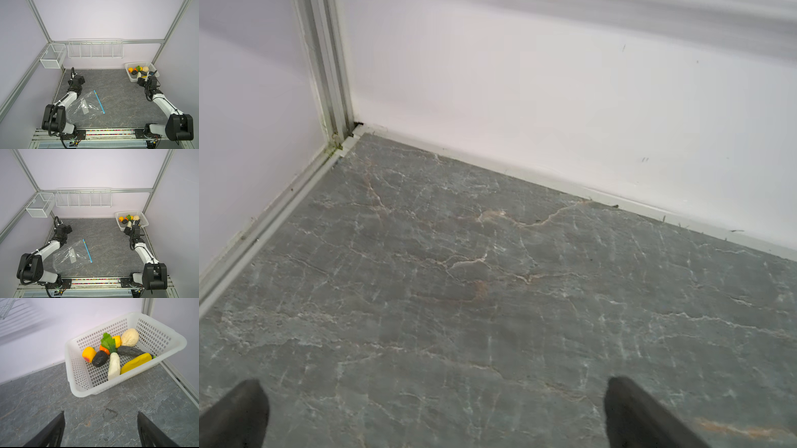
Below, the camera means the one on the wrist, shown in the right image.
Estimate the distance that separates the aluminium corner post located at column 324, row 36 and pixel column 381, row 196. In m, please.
Approximately 0.199m.

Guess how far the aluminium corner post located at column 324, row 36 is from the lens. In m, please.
Close to 0.378m.

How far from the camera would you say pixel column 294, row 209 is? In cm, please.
Its depth is about 35.1cm.

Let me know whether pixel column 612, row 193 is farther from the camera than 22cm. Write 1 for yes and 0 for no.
1

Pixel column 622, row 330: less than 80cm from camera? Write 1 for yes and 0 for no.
1

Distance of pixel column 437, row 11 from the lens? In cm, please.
Looks like 35.9cm.

